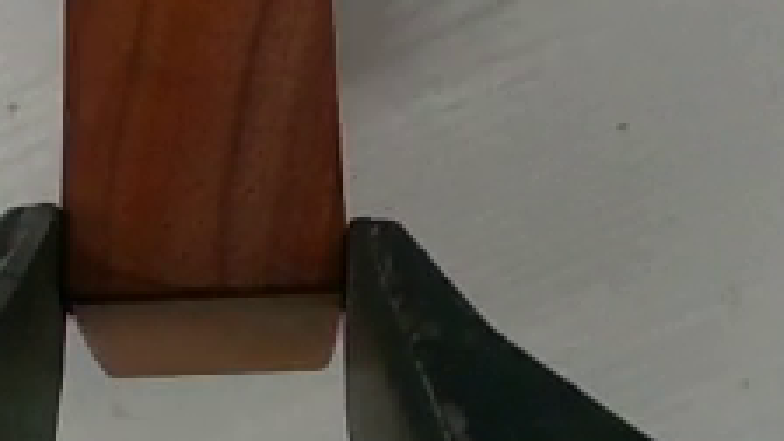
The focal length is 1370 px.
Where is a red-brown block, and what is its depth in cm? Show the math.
Location: (201, 110)
Endpoints: (63, 156), (336, 147)
Size in the image = √((336 - 63)² + (156 - 147)²) = 273 px
Real size ≈ 2.9 cm
Distance from the camera = focal length × real size / size in the image = 1370 × 2.9 / 273 = 14.6 cm
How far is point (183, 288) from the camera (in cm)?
14.2
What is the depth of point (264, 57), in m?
0.147
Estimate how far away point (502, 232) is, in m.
0.209
